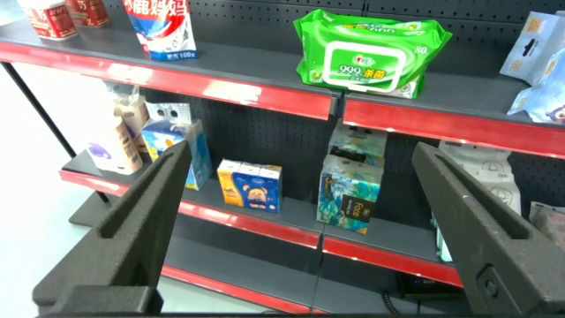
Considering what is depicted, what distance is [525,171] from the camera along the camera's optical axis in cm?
76.9

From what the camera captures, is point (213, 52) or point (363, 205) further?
point (363, 205)

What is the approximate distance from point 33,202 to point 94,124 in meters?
0.922

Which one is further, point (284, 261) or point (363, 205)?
point (284, 261)

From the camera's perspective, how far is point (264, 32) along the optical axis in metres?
0.671

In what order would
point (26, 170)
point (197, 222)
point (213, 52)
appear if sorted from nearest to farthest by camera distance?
1. point (213, 52)
2. point (197, 222)
3. point (26, 170)

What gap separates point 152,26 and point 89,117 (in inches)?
15.09

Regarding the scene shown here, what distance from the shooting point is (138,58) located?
21.91 inches

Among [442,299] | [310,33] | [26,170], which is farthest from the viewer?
[26,170]

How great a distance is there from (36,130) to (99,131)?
4.154 ft

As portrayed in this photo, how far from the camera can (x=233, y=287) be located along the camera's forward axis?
964 millimetres

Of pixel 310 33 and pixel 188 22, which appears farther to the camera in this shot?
pixel 188 22

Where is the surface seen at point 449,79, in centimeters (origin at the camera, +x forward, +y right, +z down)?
(52.1, 29.9, -15.3)

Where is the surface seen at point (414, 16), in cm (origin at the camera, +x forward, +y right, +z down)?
(61.1, 27.6, -31.2)

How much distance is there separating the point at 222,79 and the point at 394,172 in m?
0.593

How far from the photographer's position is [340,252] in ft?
2.373

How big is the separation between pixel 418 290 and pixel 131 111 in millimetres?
1044

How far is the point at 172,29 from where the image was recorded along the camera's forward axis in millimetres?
527

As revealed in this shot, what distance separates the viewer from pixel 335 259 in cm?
104.1

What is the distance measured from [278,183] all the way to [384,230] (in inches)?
11.94

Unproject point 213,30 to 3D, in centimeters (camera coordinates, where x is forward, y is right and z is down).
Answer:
(68.3, -16.7, -31.6)

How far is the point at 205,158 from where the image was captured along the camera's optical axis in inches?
32.06

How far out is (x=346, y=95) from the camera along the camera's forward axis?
1.565 feet
